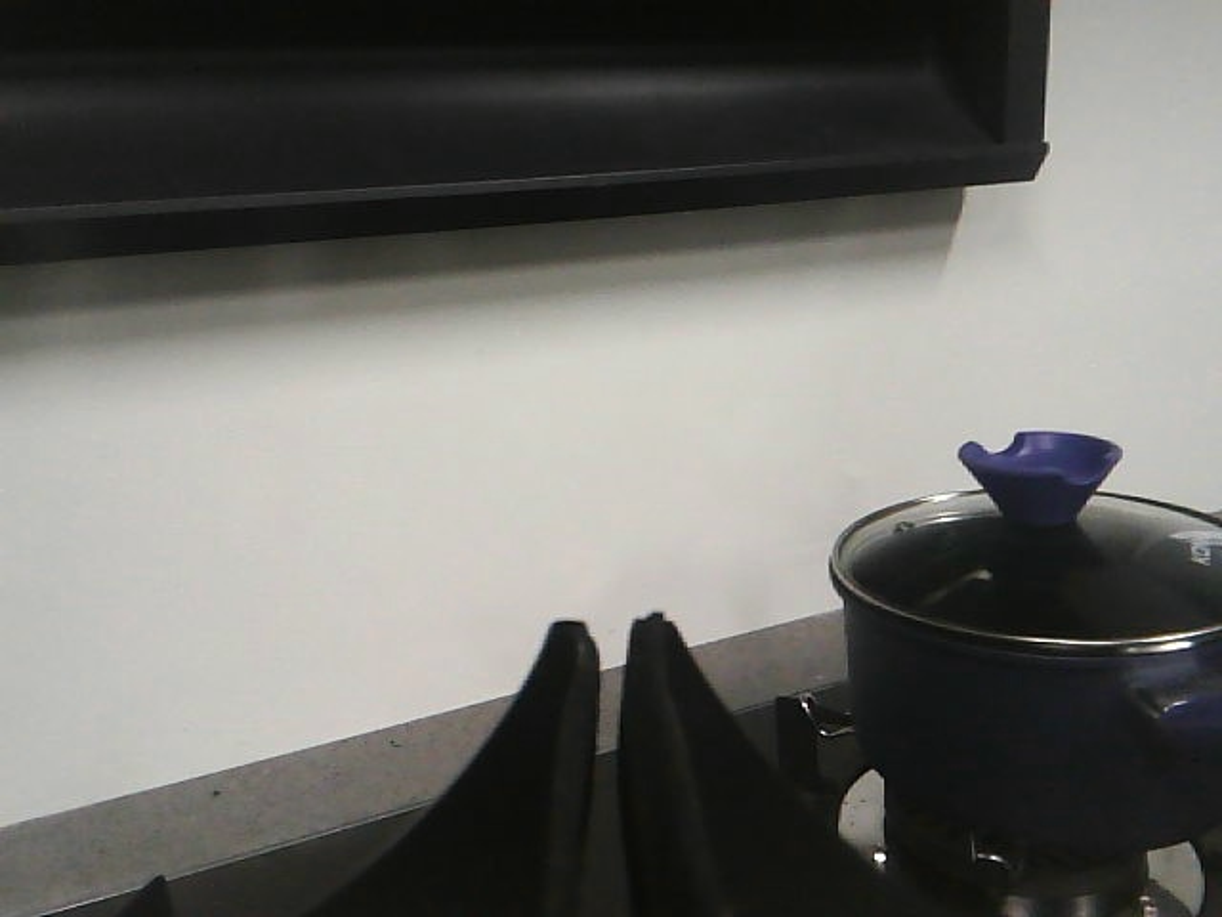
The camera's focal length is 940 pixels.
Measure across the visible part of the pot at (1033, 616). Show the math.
True span: about 16.6 cm
Edges: (1026, 434), (1026, 845)
Span in pixels = 845 - 434 = 411 px
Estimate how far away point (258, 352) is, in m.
0.524
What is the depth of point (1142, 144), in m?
0.735
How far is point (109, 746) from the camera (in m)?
0.535
